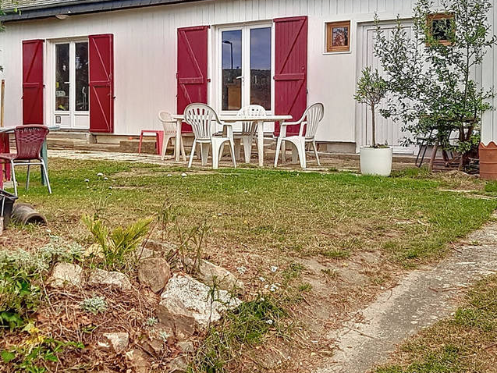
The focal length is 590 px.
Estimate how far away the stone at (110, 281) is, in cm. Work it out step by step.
Edges: (88, 275), (131, 284)
Actual size: about 18.6 cm
Size in the image = sqrt((131 - 88)^2 + (284 - 275)^2) = 44 px
Distance from the camera = focal length * actual size / size in the image = 590 * 18.6 / 44 = 249.4 cm
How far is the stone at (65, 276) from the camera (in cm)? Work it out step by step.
Edges: (49, 275), (82, 275)
Actual size: about 13.5 cm
Size in the image = 82 - 49 = 33 px
Distance from the camera = focal length * actual size / size in the image = 590 * 13.5 / 33 = 241.4 cm
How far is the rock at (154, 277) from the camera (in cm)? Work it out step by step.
Edges: (154, 256), (154, 293)
Actual size: about 16.4 cm
Size in the image = 293 - 256 = 37 px
Distance from the camera = focal length * actual size / size in the image = 590 * 16.4 / 37 = 261.5 cm
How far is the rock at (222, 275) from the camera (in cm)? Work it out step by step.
Edges: (197, 268), (243, 287)
Actual size: about 22.6 cm
Size in the image = sqrt((243 - 197)^2 + (287 - 268)^2) = 50 px
Distance from the camera = focal length * actual size / size in the image = 590 * 22.6 / 50 = 266.7 cm
